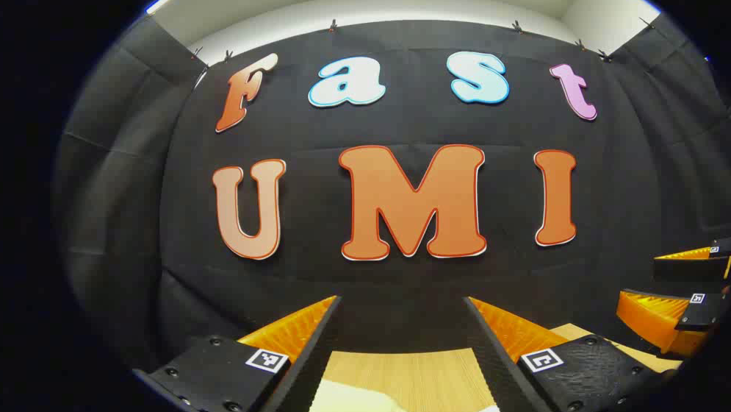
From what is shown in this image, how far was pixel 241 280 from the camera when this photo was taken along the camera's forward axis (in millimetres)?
544

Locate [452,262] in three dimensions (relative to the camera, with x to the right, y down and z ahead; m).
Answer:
(0.195, 0.147, 0.486)

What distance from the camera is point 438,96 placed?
0.498 meters

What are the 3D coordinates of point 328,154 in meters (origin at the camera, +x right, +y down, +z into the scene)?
(-0.089, -0.132, 0.522)

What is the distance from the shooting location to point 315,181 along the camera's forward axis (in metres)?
0.522

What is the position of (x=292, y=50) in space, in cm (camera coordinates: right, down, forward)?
(-26.1, -55.5, 56.3)

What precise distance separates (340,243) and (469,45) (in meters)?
0.736

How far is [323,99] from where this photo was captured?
535 mm

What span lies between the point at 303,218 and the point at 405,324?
0.381 meters

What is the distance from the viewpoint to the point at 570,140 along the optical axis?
17.00 inches

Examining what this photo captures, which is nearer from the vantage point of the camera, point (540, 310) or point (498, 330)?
point (498, 330)

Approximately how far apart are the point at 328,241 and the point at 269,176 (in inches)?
9.00

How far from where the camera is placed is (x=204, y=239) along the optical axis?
0.567 meters

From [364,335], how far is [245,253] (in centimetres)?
38.8

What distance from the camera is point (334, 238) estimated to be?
1.682ft

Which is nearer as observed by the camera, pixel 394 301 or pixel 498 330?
pixel 498 330

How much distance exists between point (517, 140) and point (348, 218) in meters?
0.468

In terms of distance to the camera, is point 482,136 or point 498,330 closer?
point 498,330

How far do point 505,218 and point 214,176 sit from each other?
2.568 feet

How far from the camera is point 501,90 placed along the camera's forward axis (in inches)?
18.79

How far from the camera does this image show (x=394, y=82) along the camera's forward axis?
51.3 cm
